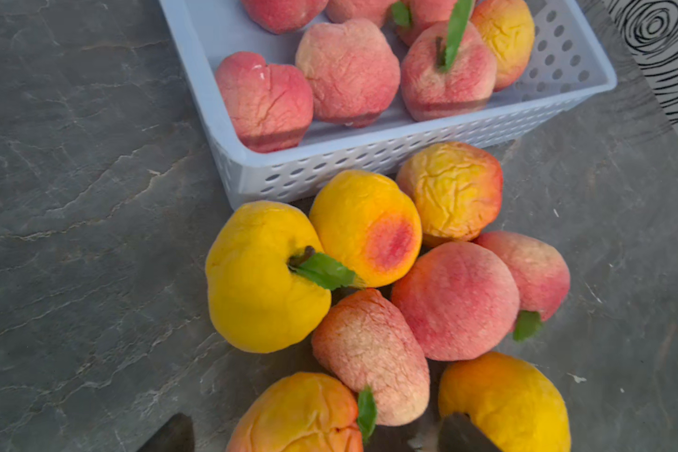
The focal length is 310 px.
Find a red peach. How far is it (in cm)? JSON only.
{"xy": [456, 297], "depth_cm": 17.4}
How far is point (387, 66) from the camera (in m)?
0.209
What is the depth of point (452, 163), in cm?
20.0
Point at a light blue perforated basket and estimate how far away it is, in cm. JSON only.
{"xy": [568, 72], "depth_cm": 28.0}
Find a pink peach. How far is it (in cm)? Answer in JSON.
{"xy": [366, 346], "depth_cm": 16.1}
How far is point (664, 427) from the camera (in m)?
0.298
